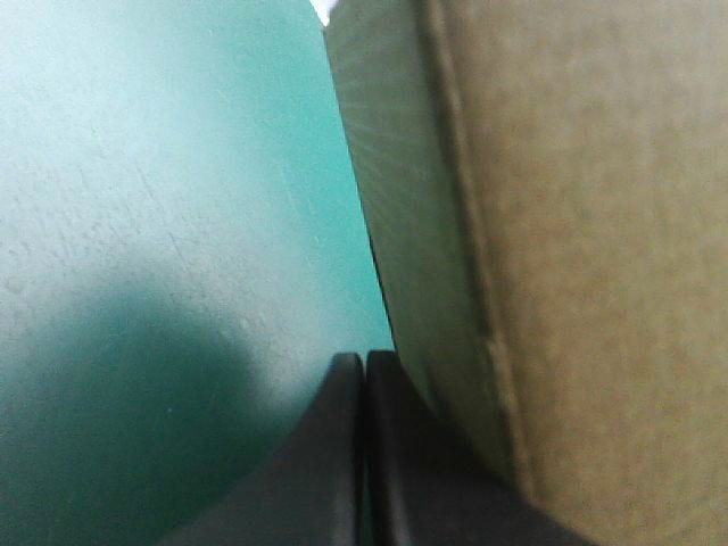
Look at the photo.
the depth at the surface at column 620, row 255?
6 cm
How far is the surface at column 646, row 107 away from the surface at column 594, row 441?
4 cm
Quick check: how far is the surface at column 620, row 255 from the surface at column 452, row 152?
2 cm
What's the camera depth reading for the surface at column 646, row 107?
6 cm
distance camera the surface at column 594, row 441
7 cm
How far off is the surface at column 521, row 506 from whoever took this picture?
7 cm
